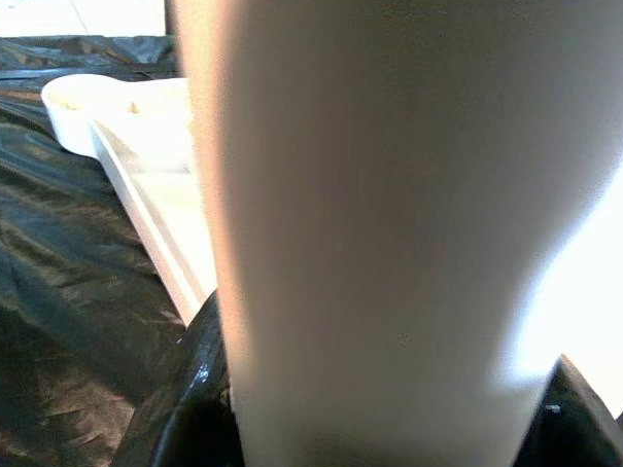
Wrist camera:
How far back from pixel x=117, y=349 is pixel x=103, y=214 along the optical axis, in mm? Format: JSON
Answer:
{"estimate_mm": 53}
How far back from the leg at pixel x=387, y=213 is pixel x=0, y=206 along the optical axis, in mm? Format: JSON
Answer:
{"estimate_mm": 177}
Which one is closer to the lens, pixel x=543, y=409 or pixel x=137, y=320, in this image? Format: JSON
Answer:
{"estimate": "pixel x=543, y=409"}
